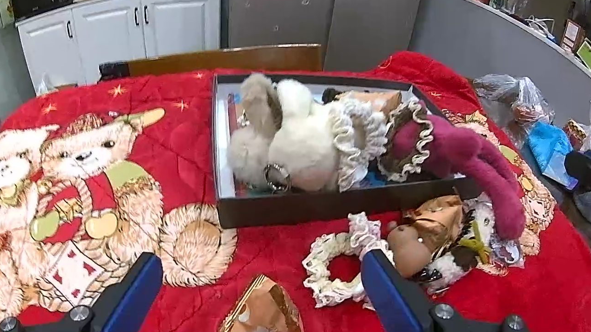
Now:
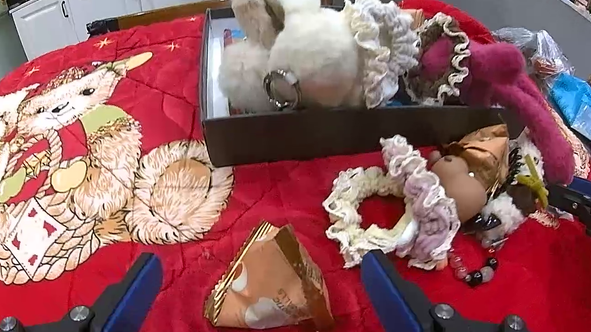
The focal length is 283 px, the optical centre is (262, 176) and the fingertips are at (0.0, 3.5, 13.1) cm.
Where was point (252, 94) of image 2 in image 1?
[254, 175]
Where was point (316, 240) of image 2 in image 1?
[296, 287]
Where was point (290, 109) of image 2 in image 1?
[282, 192]
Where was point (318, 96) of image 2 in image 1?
[304, 185]
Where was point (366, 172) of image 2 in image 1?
[337, 237]
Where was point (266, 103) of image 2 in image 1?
[265, 183]
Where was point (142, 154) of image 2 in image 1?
[164, 213]
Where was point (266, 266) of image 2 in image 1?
[261, 305]
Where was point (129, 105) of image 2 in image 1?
[148, 164]
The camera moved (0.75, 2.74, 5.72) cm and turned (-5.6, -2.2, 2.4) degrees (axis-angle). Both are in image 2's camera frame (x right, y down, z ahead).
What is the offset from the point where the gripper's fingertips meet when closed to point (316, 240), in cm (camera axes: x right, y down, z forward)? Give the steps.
Match in image 1: (296, 287)
Lens distortion: too large to triangulate
Depth by eye ≈ 14.3 cm
Right of the camera = (x - centre x) × depth / focal length = (316 - 262) × 14.3 / 283 = 2.7 cm
Down from the camera = (y - centre y) × depth / focal length = (240 - 176) × 14.3 / 283 = 3.2 cm
Offset = (right, down, depth) - fingertips = (2.7, 3.2, 14.3) - (0.0, 3.5, 13.1) = (2.7, -0.3, 1.2) cm
Between the fingers? maybe
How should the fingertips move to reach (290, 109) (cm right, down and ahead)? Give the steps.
Match in image 1: (282, 192)
Lens distortion: small
Without the rotation = (282, 192) rotated by (5.6, 2.2, -2.4) degrees = (293, 163)
Shift in y = 163 - 109 = 54 px
Pixels from centre = 163 - 176 = -13 px
Depth = (focal length × move down - pixels from centre × move ahead) / shift = (283 × 2.74 - (-13) × 5.72) / 54 = (775.42 - (-74.36)) / 54 = 849.78 / 54 = 15.7 cm
Right of the camera = (x - centre x) × depth / focal length = (290 - 262) × 15.7 / 283 = 1.6 cm
Down from the camera = (y - centre y) × depth / focal length = (109 - 176) × 15.7 / 283 = -3.7 cm
Offset = (right, down, depth) - fingertips = (1.6, -3.7, 15.7) - (0.0, 3.5, 13.1) = (1.6, -7.2, 2.6) cm
Between the fingers? no
